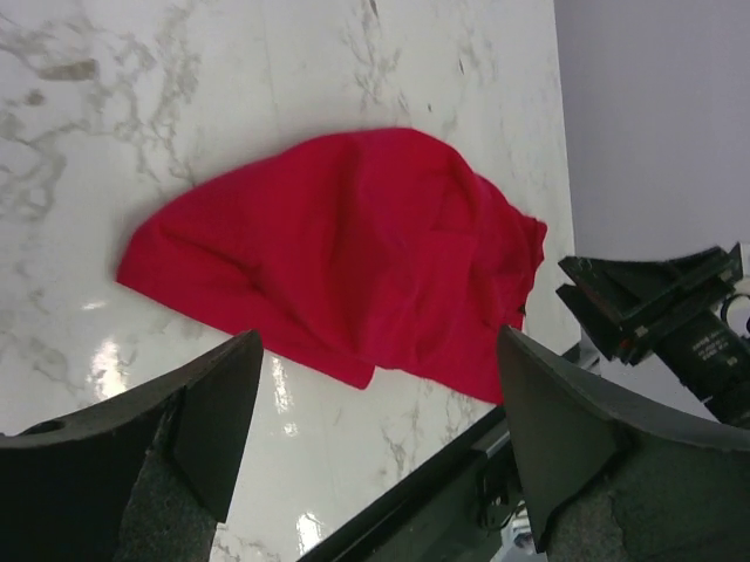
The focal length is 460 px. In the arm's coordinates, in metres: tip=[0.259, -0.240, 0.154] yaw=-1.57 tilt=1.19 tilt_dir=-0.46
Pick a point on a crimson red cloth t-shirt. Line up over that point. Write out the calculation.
Crimson red cloth t-shirt: pixel (360, 246)
Spot straight below the gripper: (180, 336)
Offset right in the picture ≈ 0.087 m
Offset up in the picture ≈ 0.054 m
Picture right, in the arm's axes = (cos(yaw), sin(yaw)) = (cos(-1.57), sin(-1.57)) = (0.001, -1.000)
Picture up, in the arm's axes = (-sin(yaw), cos(yaw)) = (1.000, 0.001)
Move = offset right * picture right + offset up * picture up = 0.087 * (0.001, -1.000) + 0.054 * (1.000, 0.001) = (0.054, -0.087) m
New position = tip + move = (0.259, -0.240) + (0.054, -0.087) = (0.313, -0.327) m
Length of the move = sqrt(0.054^2 + (-0.087)^2) = 0.102 m
Lined up before moving (within 0.02 m)? 0.102 >= 0.02, so no
